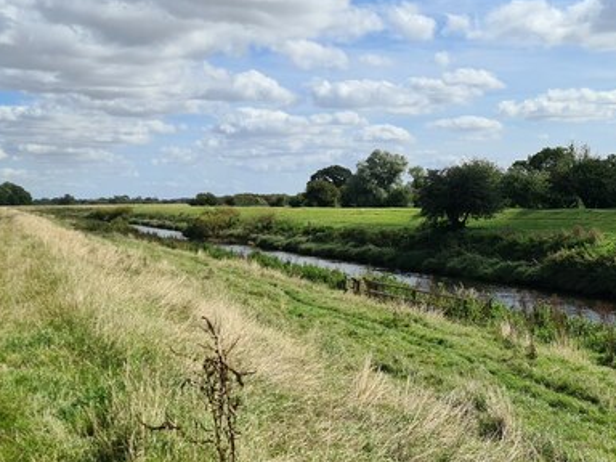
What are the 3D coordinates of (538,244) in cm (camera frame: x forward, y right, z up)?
(3781, 1239, -74)

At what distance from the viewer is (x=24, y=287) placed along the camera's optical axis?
1562 centimetres

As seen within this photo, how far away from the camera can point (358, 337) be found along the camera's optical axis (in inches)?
640

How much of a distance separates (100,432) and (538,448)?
529 centimetres

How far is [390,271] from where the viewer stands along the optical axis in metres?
42.7

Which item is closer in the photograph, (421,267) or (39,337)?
(39,337)

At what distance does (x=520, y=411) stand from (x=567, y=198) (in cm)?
6583

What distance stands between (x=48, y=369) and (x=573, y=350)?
11859 millimetres

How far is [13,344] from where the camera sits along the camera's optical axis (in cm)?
973

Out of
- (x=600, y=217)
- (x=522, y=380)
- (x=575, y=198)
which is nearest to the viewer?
(x=522, y=380)

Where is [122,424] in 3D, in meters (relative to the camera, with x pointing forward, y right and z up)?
(6.00, -1.52, -1.60)

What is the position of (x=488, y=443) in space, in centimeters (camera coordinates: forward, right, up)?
(762, 196, -231)

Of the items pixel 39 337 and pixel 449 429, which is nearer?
pixel 449 429

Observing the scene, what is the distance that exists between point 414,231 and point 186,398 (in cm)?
4331

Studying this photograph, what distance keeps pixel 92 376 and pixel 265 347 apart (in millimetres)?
3277

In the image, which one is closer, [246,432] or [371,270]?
[246,432]

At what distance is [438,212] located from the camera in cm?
4621

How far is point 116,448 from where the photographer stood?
572 centimetres

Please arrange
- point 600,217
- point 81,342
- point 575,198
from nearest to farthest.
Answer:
1. point 81,342
2. point 600,217
3. point 575,198

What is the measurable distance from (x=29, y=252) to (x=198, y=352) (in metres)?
19.5

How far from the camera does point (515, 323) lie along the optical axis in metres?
20.0

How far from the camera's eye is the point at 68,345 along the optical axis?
31.7 feet

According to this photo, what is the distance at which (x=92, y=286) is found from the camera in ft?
47.9
